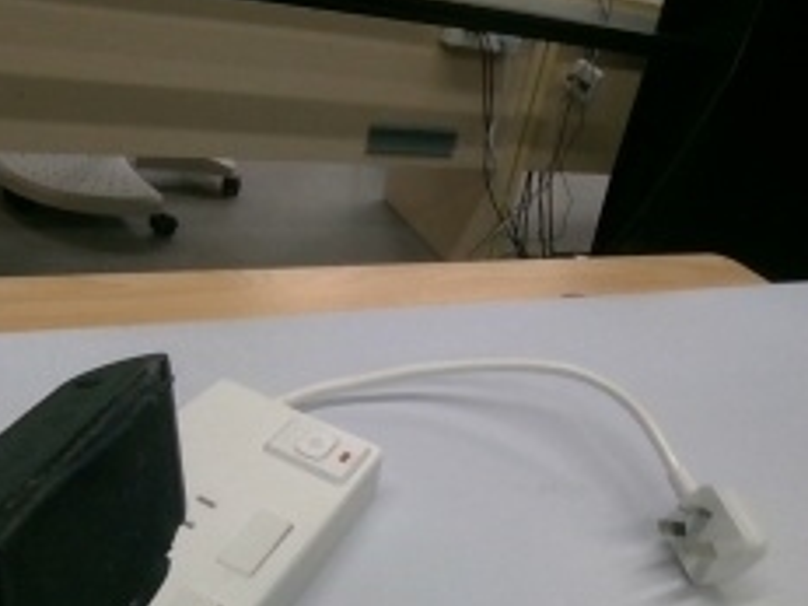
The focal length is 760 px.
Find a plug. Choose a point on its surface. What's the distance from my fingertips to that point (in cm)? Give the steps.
Where the fingertips would meet: pixel (495, 390), depth ≈ 11.4 cm
Plug: pixel (715, 541), depth ≈ 32.2 cm
Forward = object depth - fingertip depth = 32.2 - 11.4 = 20.8 cm
Right of the fingertips ≈ 11.1 cm
Down from the fingertips ≈ 7.8 cm
Distance = sqrt(forward^2 + right^2 + down^2) = sqrt(20.8^2 + 11.1^2 + 7.8^2) = 24.8 cm
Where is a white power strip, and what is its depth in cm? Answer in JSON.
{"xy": [278, 471], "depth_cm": 30.6}
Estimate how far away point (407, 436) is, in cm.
38.3
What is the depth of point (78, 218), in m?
1.72
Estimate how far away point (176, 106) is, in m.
1.35
